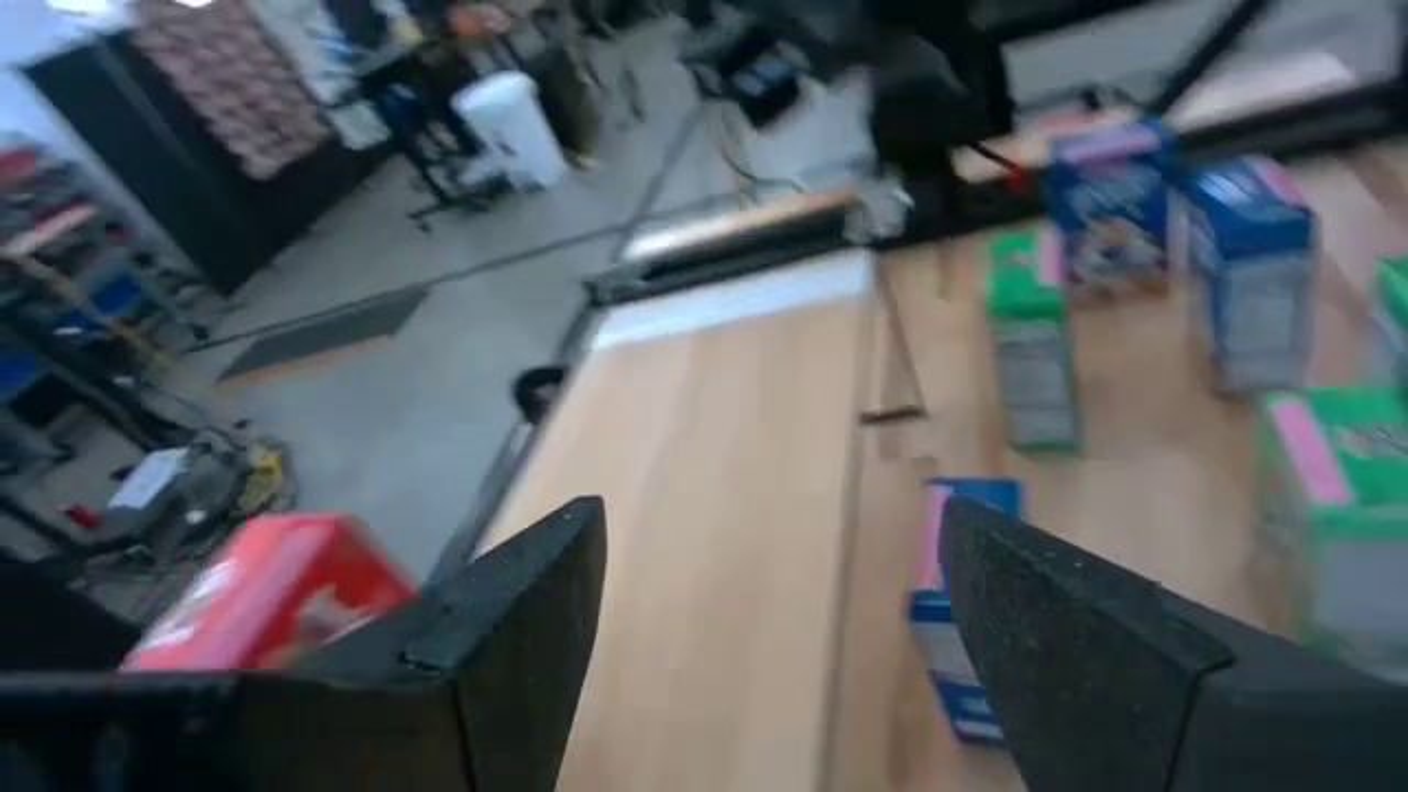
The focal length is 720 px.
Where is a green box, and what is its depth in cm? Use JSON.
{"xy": [1028, 309], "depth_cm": 38.9}
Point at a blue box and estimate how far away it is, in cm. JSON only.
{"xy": [1248, 212], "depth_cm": 37.0}
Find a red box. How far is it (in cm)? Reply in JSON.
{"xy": [300, 581], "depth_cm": 20.1}
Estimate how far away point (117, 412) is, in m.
2.707
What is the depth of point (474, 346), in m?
2.964
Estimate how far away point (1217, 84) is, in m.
0.684
